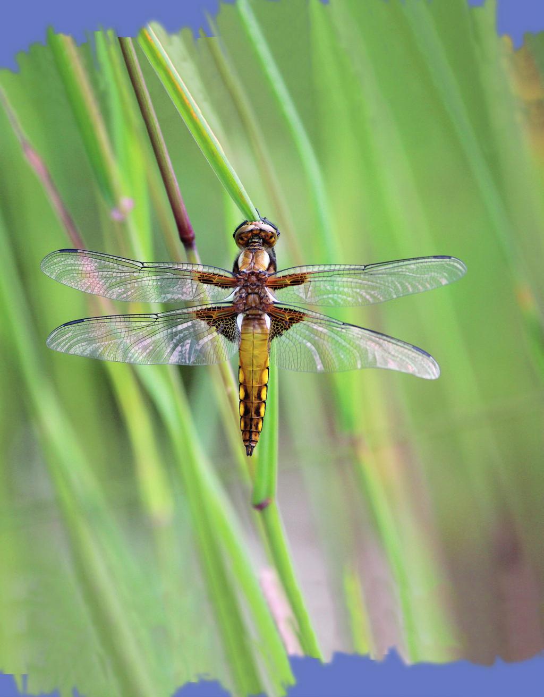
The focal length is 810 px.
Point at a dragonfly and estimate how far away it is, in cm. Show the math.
Pixel: (247, 315)
Edge pixels: (55, 329), (459, 277)
Span in the image = √((459 − 55)² + (329 − 277)²) = 407 px
Real span ≈ 7.1 cm
Depth = focal length × real span ÷ span in the image = 810 × 7.1 ÷ 407 = 14.1 cm
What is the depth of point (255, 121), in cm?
15.6
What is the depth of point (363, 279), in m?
0.136
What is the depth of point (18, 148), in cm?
16.4
